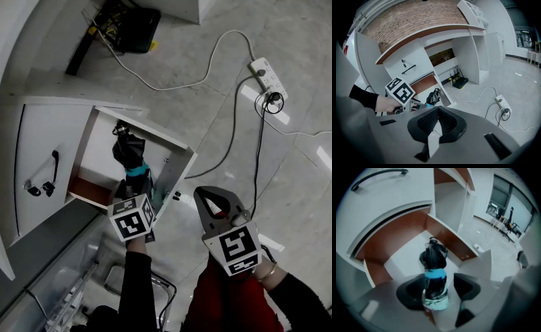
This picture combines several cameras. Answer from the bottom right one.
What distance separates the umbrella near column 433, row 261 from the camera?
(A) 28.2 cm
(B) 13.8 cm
(B) 13.8 cm

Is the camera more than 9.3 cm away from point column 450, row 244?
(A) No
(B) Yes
(B) Yes

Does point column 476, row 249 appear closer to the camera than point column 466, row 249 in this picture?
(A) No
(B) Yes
(A) No

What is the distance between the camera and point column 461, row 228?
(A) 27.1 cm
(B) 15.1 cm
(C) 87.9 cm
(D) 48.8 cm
(C) 87.9 cm

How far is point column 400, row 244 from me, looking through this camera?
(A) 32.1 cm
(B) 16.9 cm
(B) 16.9 cm

